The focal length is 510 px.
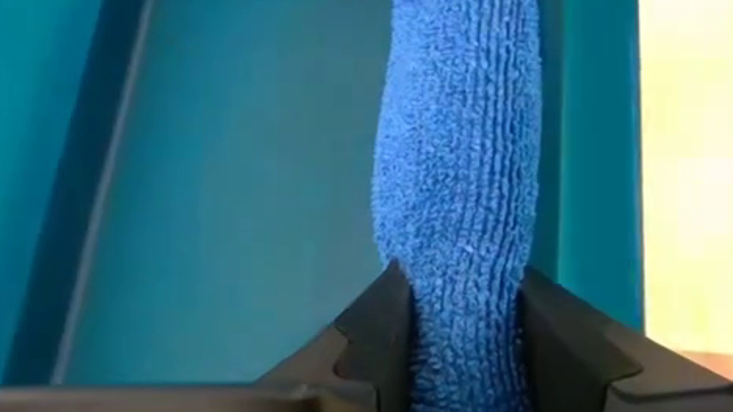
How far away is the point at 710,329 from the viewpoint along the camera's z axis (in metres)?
0.127

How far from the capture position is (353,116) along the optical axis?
0.162m

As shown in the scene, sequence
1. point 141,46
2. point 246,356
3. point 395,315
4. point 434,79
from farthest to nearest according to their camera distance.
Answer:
point 141,46
point 246,356
point 434,79
point 395,315

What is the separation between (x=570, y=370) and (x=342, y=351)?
3.1cm

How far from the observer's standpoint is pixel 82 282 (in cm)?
17.6

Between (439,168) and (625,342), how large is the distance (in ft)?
0.145

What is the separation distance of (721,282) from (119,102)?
0.650ft

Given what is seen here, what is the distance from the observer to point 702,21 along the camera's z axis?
0.141 metres

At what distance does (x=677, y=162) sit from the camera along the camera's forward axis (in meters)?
0.136

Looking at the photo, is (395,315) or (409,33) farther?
(409,33)

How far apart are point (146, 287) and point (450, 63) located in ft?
0.413

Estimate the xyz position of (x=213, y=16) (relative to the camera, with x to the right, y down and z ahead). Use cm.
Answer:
(-5.4, -6.8, 18.3)

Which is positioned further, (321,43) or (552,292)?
(321,43)

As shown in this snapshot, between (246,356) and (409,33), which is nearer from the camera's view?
(409,33)

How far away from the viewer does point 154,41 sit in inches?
7.39

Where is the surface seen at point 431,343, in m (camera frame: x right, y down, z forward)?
(0.011, 0.024, 0.086)

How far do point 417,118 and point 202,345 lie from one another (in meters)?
0.106

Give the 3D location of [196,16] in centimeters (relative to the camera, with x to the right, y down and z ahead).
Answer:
(-6.1, -6.8, 18.5)

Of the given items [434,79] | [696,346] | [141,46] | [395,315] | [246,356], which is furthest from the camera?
[141,46]

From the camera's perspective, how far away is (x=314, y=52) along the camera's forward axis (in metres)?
0.170

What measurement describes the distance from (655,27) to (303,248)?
12.6 cm

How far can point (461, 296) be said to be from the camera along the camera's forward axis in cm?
8.7

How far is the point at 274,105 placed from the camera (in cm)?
17.1
